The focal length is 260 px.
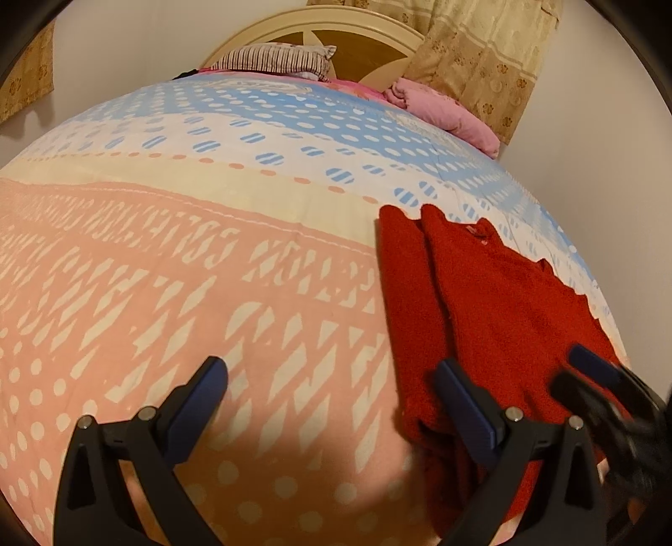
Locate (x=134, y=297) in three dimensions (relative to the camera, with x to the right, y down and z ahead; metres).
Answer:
(-0.106, 0.006, 0.111)

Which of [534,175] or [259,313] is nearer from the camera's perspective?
[259,313]

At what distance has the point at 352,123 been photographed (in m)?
0.440

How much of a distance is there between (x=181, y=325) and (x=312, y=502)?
3.98 inches

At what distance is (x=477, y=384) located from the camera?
0.323 feet

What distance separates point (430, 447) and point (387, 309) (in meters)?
0.085

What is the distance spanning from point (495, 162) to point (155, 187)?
125.9 cm

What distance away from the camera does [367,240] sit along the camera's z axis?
19.1 cm

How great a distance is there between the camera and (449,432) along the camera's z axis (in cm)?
8.7

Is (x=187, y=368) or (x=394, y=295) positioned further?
(x=394, y=295)

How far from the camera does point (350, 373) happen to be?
11.9cm

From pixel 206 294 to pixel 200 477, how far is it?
9.1 centimetres

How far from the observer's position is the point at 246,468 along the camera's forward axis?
80 mm

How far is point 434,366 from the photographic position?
11.4 cm

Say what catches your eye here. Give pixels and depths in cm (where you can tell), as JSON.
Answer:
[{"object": "striped pillow", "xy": [273, 63]}, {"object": "bed", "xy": [210, 273], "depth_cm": 13.3}, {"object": "long red strip", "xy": [403, 303], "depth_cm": 14.5}]

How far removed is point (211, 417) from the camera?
3.52 inches

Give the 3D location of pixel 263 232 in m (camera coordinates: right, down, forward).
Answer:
(-0.043, -0.036, 0.165)

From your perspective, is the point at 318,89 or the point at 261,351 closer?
the point at 261,351
